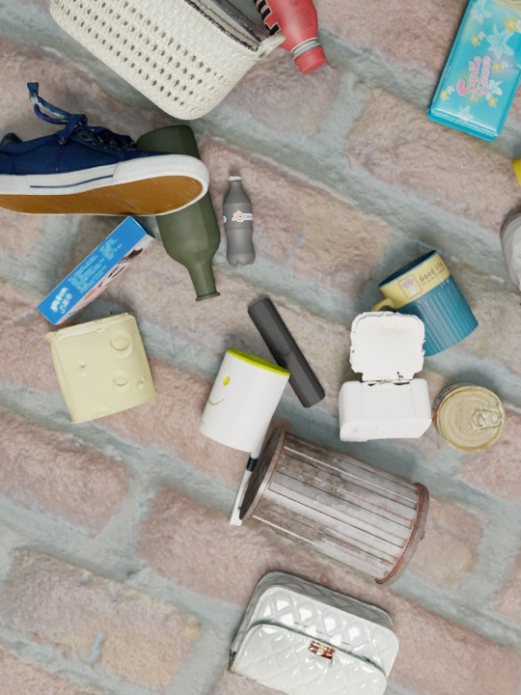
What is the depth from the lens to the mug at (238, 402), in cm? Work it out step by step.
Edge pixels: (260, 357), (225, 445)
Actual size across the view ~ 11.5 cm
Size in the image = sqrt((260 - 225)**2 + (445 - 357)**2) = 95 px
Focal length ~ 890 px
Depth = focal length * actual size / size in the image = 890 * 11.5 / 95 = 107.7 cm
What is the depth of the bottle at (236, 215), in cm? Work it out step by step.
Edge pixels: (233, 175), (241, 265)
Actual size across the view ~ 11.2 cm
Size in the image = sqrt((241 - 233)**2 + (265 - 175)**2) = 90 px
Depth = focal length * actual size / size in the image = 890 * 11.2 / 90 = 110.8 cm
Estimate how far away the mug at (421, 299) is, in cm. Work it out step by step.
Edge pixels: (398, 269), (448, 348)
Actual size across the view ~ 11.4 cm
Size in the image = sqrt((448 - 398)**2 + (348 - 269)**2) = 93 px
Depth = focal length * actual size / size in the image = 890 * 11.4 / 93 = 109.1 cm
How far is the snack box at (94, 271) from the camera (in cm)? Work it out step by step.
Edge pixels: (47, 320), (143, 227)
Actual size across the view ~ 16.0 cm
Size in the image = sqrt((143 - 47)**2 + (320 - 227)**2) = 134 px
Depth = focal length * actual size / size in the image = 890 * 16.0 / 134 = 106.3 cm
